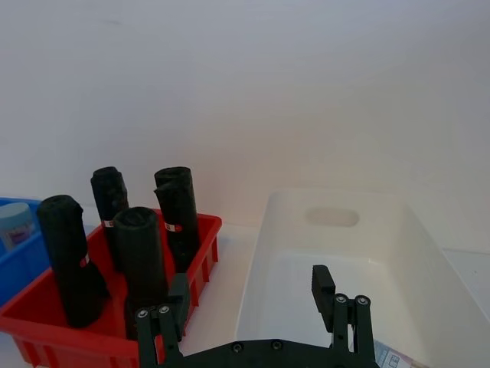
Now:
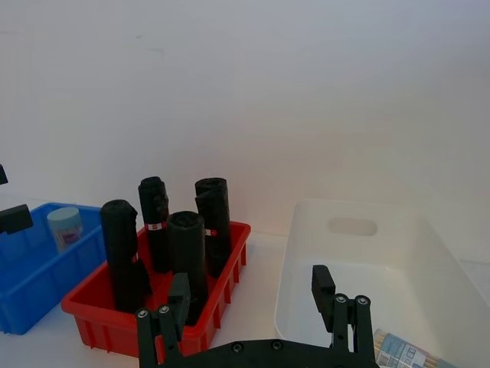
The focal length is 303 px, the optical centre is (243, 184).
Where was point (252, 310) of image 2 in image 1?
[222, 313]
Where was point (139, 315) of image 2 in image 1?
on the gripper
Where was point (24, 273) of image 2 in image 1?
out of view
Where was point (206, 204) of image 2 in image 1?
[167, 196]
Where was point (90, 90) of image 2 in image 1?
[40, 69]
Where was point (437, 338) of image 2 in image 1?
[422, 339]
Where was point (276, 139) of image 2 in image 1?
[249, 123]
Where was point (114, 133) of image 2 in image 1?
[71, 118]
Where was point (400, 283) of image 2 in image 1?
[383, 277]
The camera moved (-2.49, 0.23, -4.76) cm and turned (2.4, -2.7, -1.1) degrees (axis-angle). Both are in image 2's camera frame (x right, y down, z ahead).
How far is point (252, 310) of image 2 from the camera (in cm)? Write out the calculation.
Match in image 1: (222, 313)
Lens distortion: small
Without the rotation = (222, 313) rotated by (-2.4, 2.7, 1.1) degrees = (233, 328)
Parallax in x = 233 - 252 = -19 px
Pixels from centre = 233 - 243 = -10 px
Depth = (focal length × move right - pixels from centre × move ahead) / parallax = (303 × (-2.49) - (-10) × (-4.76)) / (-19) = (-754.47 - 47.6) / (-19) = -802.07 / (-19) = 42.2 cm
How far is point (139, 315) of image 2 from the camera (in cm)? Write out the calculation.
Match in image 1: it moves with the camera, so can't triangulate
Depth ≈ 13.7 cm
